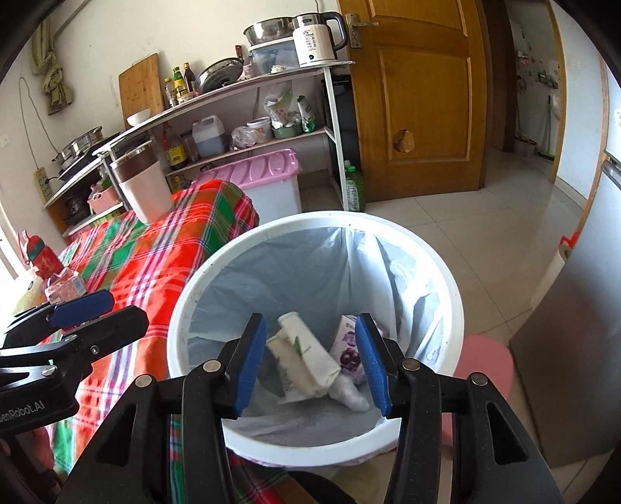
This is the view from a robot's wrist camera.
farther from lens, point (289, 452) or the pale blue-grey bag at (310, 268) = pale blue-grey bag at (310, 268)
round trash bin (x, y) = (186, 310)
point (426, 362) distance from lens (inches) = 6.3
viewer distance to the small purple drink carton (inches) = 10.1
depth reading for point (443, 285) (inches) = 6.5
